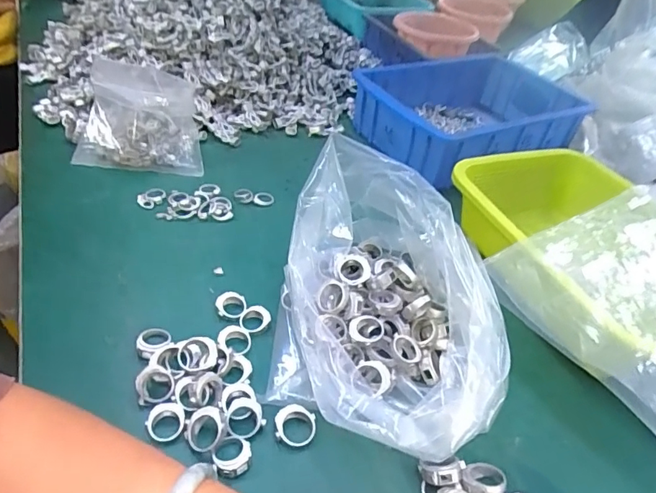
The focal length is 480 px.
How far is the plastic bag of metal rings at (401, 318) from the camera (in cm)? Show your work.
Edges: (389, 157), (389, 446)
Physical size: about 22.2 cm
Apparent size = 446 - 157 = 289 px
Distance = focal length * physical size / apparent size = 480 * 22.2 / 289 = 36.9 cm
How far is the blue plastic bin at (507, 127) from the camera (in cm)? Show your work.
Edges: (359, 135), (592, 104)
Physical size: about 33.2 cm
Apparent size = sqrt((592 - 359)^2 + (135 - 104)^2) = 235 px
Distance = focal length * physical size / apparent size = 480 * 33.2 / 235 = 67.8 cm
